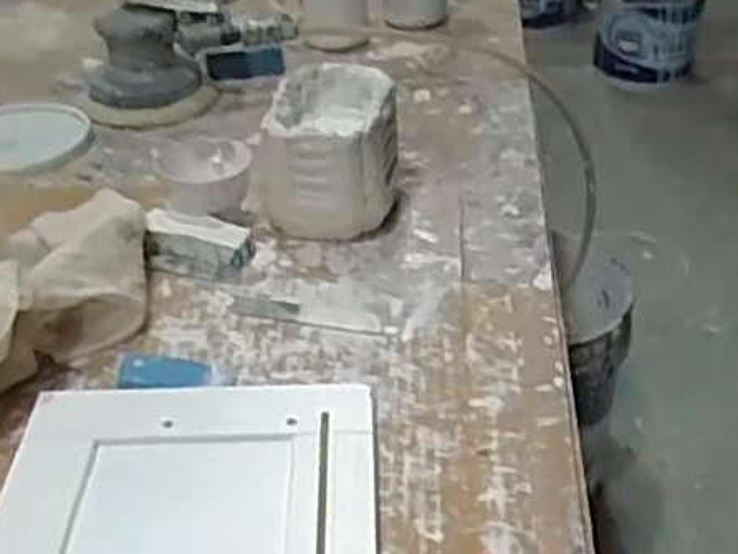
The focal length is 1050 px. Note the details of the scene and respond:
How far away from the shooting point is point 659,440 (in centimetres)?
164.2

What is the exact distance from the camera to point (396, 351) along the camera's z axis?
60.0cm

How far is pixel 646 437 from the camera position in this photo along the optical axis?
1.639 metres

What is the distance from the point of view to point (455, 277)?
666 mm

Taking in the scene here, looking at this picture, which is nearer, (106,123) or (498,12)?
(106,123)

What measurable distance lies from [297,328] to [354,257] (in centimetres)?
8.4

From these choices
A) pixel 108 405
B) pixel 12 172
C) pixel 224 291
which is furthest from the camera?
pixel 12 172

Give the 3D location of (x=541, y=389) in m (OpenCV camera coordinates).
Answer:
(0.095, 0.062, 0.579)

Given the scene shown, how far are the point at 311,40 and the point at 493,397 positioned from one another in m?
0.561

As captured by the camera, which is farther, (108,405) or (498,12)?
(498,12)

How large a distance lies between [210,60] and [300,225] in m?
0.339

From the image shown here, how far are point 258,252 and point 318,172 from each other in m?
0.071

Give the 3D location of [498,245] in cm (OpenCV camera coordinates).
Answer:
(8.7, -2.1, 70.6)

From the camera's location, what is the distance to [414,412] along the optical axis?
55.6 cm

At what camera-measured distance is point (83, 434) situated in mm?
532

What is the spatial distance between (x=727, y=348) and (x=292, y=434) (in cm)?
143.8

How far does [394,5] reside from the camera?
110.0cm

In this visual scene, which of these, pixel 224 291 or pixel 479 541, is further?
pixel 224 291

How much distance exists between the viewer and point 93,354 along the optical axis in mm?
606

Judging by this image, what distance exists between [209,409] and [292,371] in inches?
2.44

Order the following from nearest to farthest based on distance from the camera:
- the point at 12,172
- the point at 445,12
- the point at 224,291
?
1. the point at 224,291
2. the point at 12,172
3. the point at 445,12

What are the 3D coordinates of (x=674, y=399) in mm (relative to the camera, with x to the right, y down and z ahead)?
(492, 197, 1690)

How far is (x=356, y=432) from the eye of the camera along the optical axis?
0.529 meters
